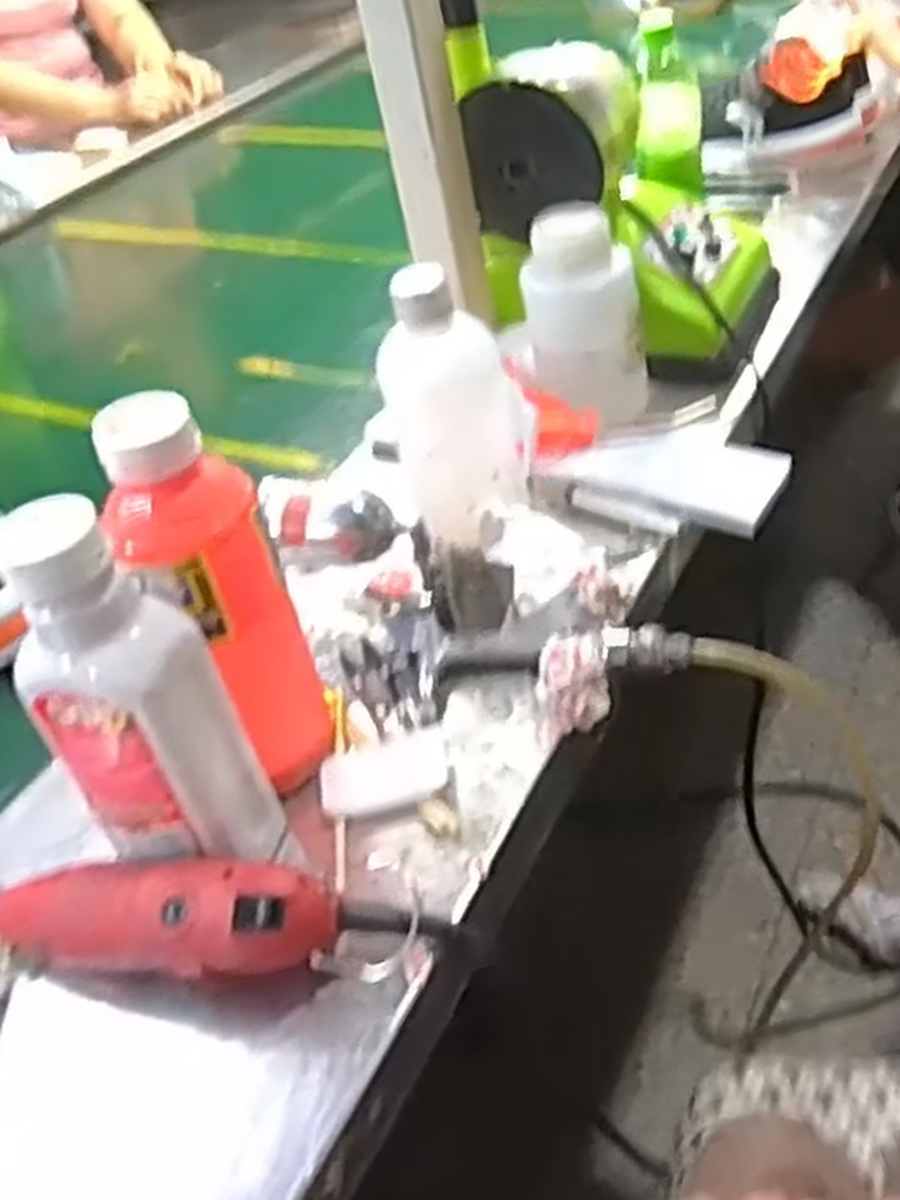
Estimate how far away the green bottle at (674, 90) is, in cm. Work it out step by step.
Endpoints: (667, 6), (670, 185)
Physical size ≈ 15.8 cm
Size in the image = √((670 - 667)² + (185 - 6)²) = 179 px
Focal length ≈ 1090 px
Distance = focal length × physical size / size in the image = 1090 × 15.8 / 179 = 96.2 cm
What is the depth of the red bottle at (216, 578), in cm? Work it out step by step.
Endpoints: (100, 411), (332, 750)
Physical size ≈ 19.7 cm
Size in the image = √((332 - 100)² + (750 - 411)²) = 411 px
Distance = focal length × physical size / size in the image = 1090 × 19.7 / 411 = 52.2 cm
